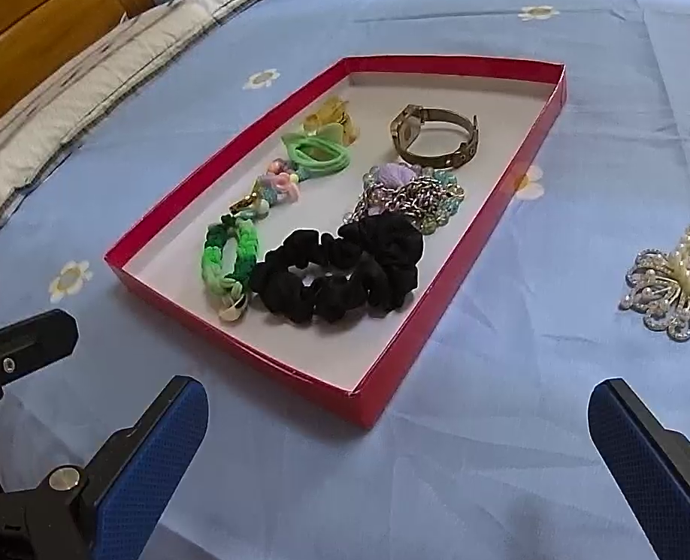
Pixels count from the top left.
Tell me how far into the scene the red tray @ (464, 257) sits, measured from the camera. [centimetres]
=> 21
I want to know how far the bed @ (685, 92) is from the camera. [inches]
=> 10
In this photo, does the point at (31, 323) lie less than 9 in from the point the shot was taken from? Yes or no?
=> Yes
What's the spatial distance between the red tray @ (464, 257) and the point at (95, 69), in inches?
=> 27
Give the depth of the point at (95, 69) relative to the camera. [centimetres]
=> 60
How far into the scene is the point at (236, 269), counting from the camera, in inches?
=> 10
